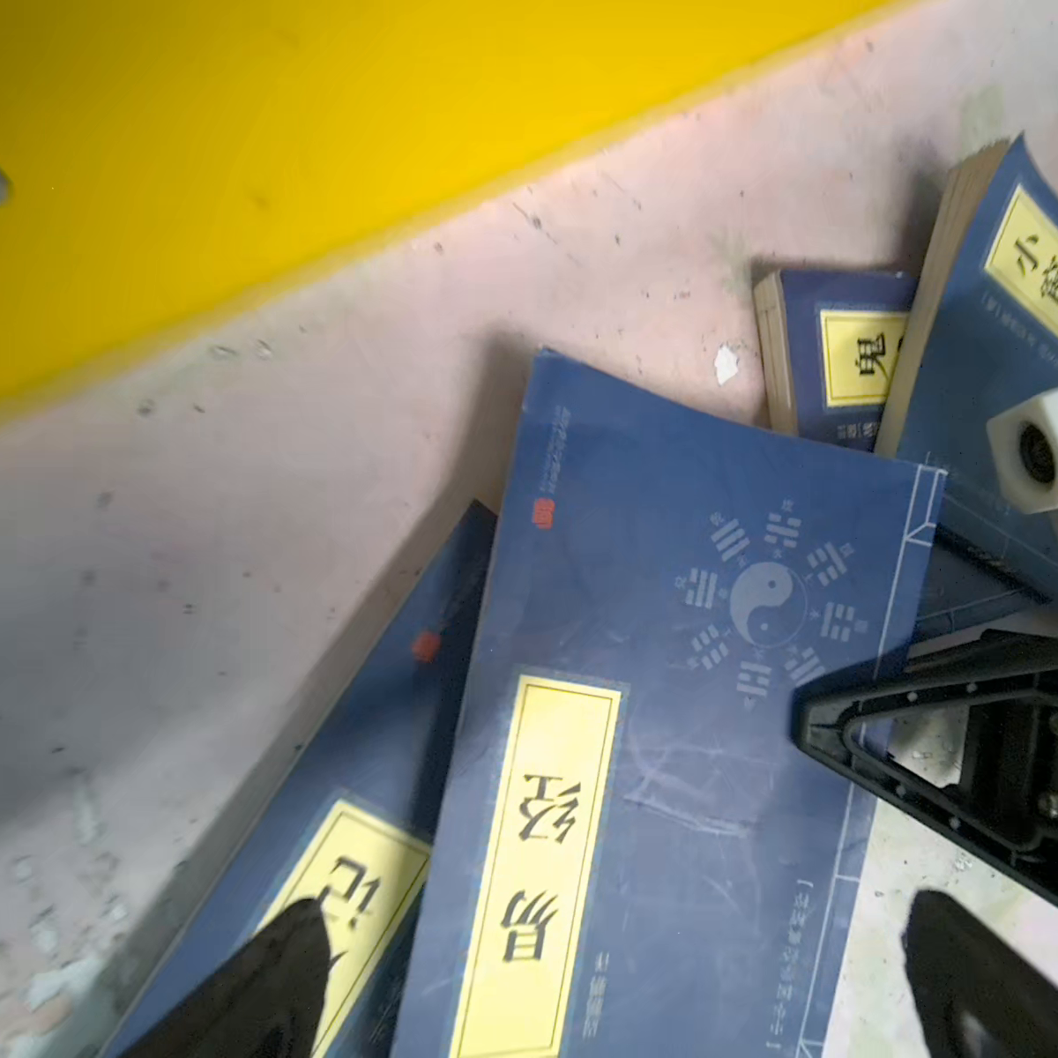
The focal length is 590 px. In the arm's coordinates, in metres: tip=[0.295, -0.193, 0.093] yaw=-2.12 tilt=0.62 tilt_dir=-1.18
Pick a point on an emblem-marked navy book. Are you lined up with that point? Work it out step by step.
Emblem-marked navy book: pixel (706, 697)
Going straight down, the gripper lands at: (512, 799)
Gap right in the picture: about 0.055 m
Gap up in the picture: about 0.021 m
Picture right, in the arm's axes = (cos(yaw), sin(yaw)) = (cos(-2.12), sin(-2.12)) = (-0.522, -0.853)
Picture up, in the arm's axes = (-sin(yaw), cos(yaw)) = (0.853, -0.522)
Move = gap right * picture right + gap up * picture up = 0.055 * (-0.522, -0.853) + 0.021 * (0.853, -0.522) = (-0.011, -0.058) m
New position = tip + move = (0.295, -0.193) + (-0.011, -0.058) = (0.284, -0.251) m
Length of the move = sqrt((-0.011)^2 + (-0.058)^2) = 0.059 m
Lined up (within 0.02 m)? 0.059 >= 0.02, so no
